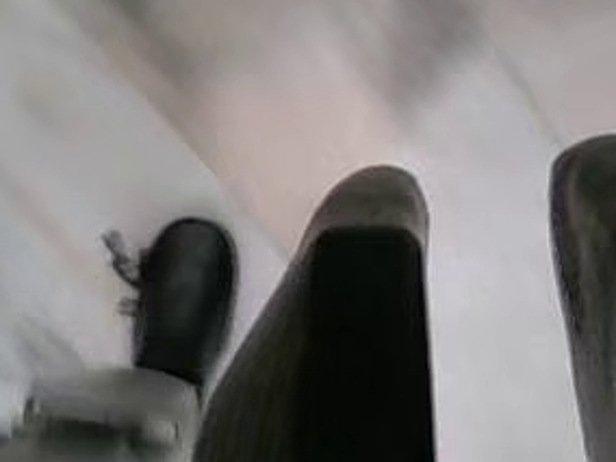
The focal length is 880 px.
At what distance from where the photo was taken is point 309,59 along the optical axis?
2.130 ft

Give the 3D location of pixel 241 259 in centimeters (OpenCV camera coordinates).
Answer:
(-4.8, 2.0, 65.7)

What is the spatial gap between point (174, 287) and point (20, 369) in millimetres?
137

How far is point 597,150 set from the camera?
0.099 m

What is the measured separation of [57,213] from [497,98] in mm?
338

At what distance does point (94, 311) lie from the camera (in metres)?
0.659

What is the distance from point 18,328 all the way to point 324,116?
274 mm

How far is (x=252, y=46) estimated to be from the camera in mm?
648

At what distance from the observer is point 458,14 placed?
0.648 metres

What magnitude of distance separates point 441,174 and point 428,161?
1.4 centimetres

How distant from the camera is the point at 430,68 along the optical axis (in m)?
0.650

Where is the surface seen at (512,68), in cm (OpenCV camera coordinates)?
(15.6, -12.4, 65.1)

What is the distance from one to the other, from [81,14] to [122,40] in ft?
0.118

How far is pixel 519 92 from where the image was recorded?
652 mm

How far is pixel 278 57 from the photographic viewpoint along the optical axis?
0.649 metres

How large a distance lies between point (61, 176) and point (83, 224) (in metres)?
0.038

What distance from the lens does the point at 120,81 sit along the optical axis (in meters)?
0.648

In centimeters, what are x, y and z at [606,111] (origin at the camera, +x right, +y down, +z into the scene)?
(22.8, -9.1, 65.3)
